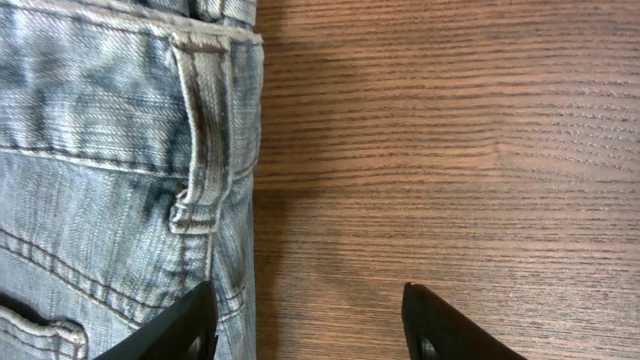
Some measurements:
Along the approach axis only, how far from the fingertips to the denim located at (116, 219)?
3.4 centimetres
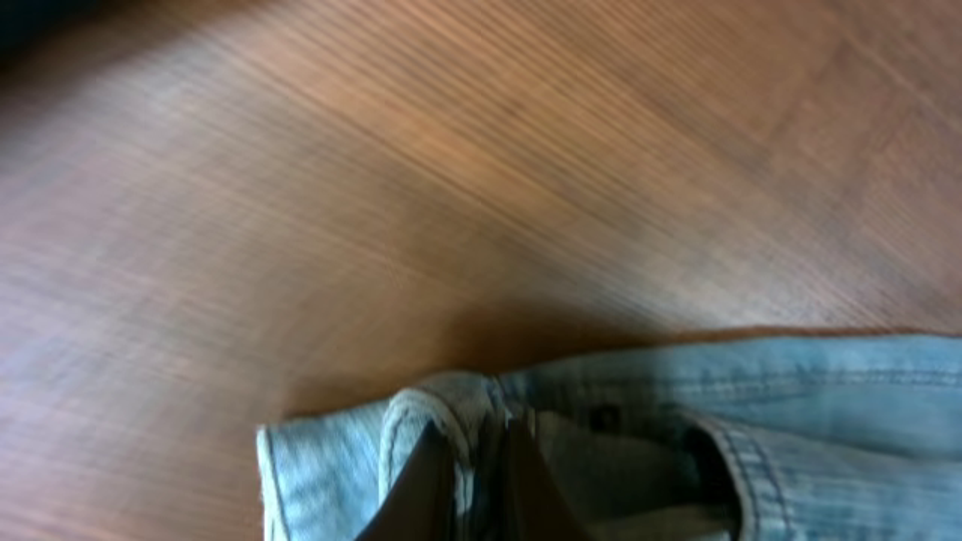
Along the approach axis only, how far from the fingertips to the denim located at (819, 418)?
4.9 centimetres
